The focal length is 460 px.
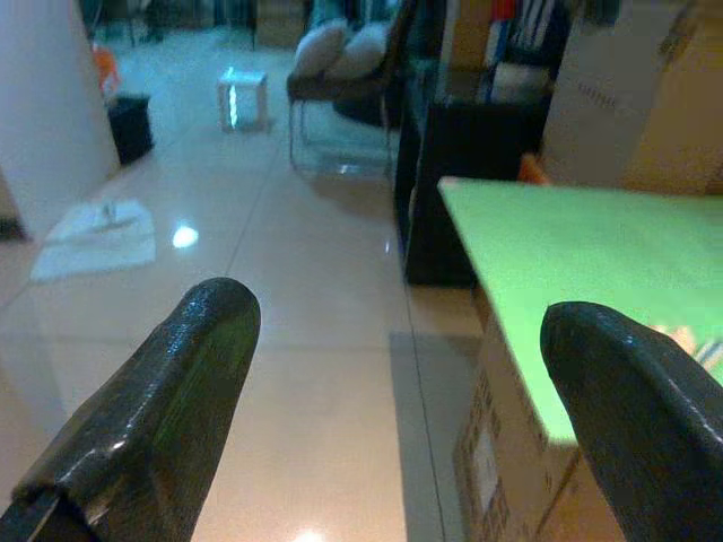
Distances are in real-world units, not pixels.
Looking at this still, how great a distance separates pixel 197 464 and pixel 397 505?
2.791ft

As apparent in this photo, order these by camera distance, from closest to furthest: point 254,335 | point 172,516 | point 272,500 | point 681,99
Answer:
point 172,516 → point 254,335 → point 681,99 → point 272,500

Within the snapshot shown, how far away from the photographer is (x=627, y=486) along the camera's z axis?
0.074m

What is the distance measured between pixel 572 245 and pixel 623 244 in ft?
0.224

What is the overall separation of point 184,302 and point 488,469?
0.734m

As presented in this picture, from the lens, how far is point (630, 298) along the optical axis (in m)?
0.446

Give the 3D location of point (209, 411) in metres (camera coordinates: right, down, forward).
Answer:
(-0.026, 0.023, 0.075)

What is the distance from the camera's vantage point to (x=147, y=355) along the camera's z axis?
70 millimetres

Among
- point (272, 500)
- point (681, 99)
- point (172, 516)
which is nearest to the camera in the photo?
point (172, 516)

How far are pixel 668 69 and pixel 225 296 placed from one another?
756 mm

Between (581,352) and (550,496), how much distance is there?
1.613ft

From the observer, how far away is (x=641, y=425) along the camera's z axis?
0.071 metres

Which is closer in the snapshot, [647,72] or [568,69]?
[647,72]

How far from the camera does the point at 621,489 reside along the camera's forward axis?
7.6cm

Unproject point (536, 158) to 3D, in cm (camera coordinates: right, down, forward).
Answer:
(38.2, -25.9, 104.6)

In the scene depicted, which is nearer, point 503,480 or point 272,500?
point 503,480

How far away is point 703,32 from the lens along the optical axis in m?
0.600

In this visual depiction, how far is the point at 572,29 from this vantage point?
2.914 feet

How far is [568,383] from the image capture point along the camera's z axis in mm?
94

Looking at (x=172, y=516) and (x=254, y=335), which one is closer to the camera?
(x=172, y=516)

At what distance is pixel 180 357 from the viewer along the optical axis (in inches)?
2.74

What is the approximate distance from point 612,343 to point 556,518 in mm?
510

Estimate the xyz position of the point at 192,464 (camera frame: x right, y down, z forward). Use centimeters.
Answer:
(-2.7, 2.9, 7.0)
